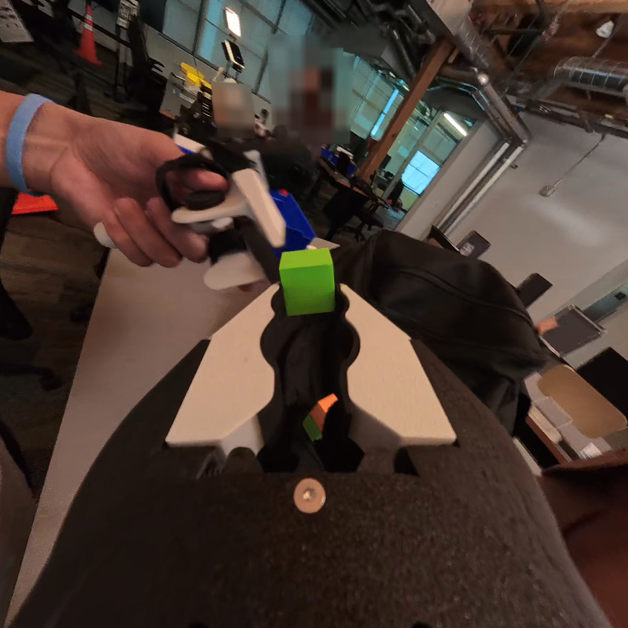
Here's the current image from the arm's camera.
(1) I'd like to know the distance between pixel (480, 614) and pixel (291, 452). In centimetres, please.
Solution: 27
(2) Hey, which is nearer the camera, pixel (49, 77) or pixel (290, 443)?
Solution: pixel (290, 443)
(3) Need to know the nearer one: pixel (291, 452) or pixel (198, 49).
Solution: pixel (291, 452)
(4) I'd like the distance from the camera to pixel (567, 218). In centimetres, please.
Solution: 370
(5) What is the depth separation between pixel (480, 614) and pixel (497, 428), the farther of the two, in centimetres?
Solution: 3
